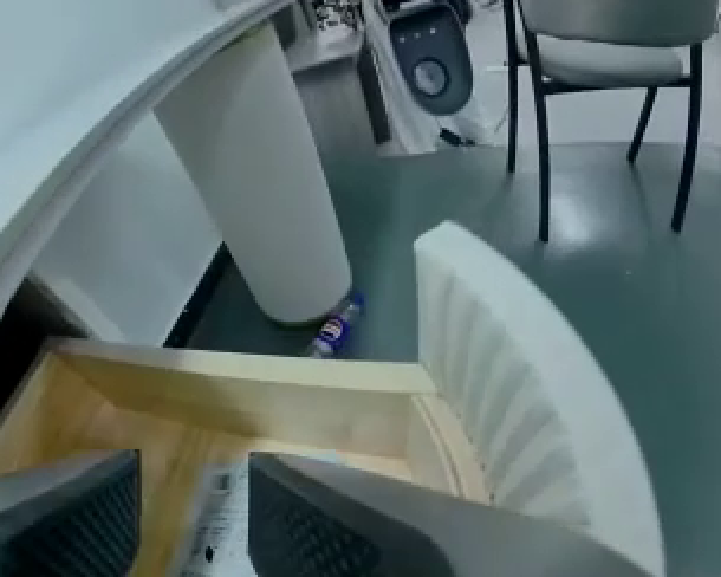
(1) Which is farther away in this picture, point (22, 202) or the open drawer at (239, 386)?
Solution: The open drawer at (239, 386)
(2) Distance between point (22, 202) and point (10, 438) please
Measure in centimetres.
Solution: 18.6 centimetres
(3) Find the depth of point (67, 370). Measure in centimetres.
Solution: 20.8 centimetres
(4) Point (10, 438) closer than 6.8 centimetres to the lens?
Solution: No
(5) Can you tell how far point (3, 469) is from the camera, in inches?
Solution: 5.7 inches
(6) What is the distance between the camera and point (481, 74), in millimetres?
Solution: 2347 millimetres
